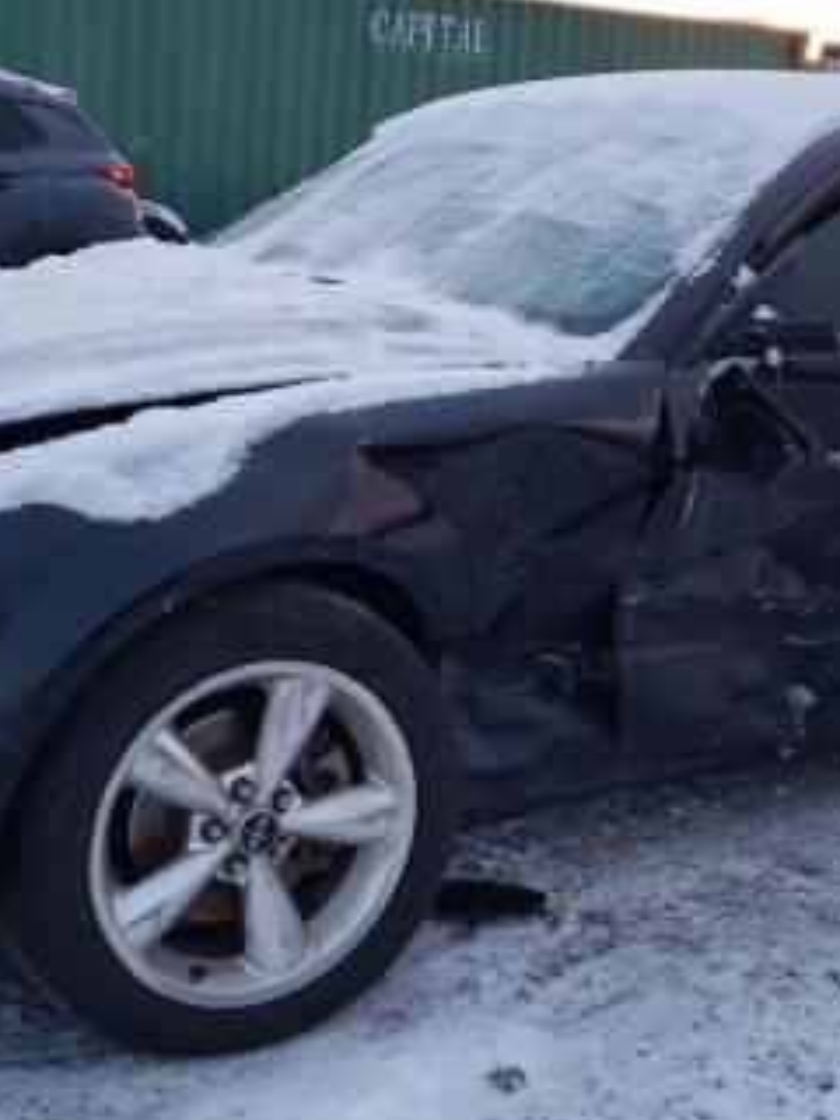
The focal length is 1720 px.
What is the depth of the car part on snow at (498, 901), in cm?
321.7
